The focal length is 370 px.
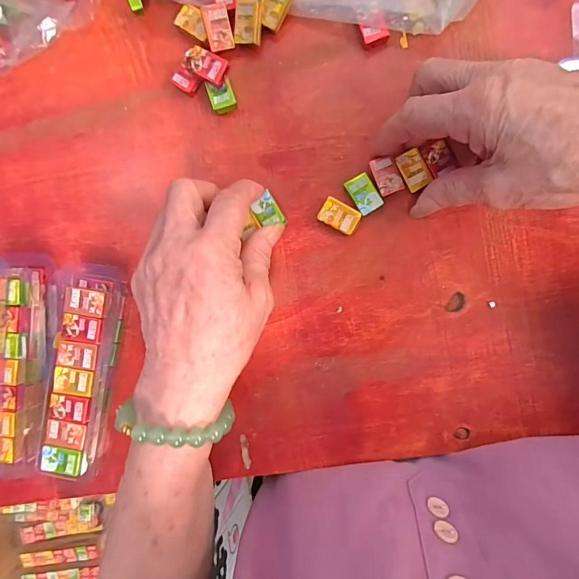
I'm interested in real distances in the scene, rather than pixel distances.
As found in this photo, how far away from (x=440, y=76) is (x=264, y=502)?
0.29 metres

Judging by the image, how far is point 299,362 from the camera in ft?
0.85

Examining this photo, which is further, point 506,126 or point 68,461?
point 68,461

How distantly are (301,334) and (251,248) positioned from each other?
2.74 inches

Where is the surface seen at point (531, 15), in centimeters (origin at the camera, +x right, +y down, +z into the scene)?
(15.7, -17.8, 23.2)

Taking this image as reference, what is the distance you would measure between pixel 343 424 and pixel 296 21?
279 millimetres

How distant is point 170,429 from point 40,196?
0.676 ft

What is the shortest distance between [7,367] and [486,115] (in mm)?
312

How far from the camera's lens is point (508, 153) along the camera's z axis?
0.17 meters

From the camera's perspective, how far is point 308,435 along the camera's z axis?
0.26m

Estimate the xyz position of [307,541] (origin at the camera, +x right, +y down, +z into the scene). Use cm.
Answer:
(1.1, 14.4, 21.2)

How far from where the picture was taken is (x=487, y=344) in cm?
24.3

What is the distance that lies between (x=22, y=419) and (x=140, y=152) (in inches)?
7.79

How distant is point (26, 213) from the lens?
0.28 metres

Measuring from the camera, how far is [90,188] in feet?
0.91

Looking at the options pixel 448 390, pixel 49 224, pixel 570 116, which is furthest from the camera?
pixel 49 224

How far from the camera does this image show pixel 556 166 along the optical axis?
0.16m

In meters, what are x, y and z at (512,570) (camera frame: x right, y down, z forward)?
(0.108, 0.136, 0.175)

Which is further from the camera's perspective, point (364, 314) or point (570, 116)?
point (364, 314)

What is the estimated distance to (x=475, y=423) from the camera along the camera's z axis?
0.802ft

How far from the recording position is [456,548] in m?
0.20

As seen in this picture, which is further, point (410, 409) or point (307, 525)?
point (410, 409)

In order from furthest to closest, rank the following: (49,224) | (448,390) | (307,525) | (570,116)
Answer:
(49,224), (448,390), (307,525), (570,116)
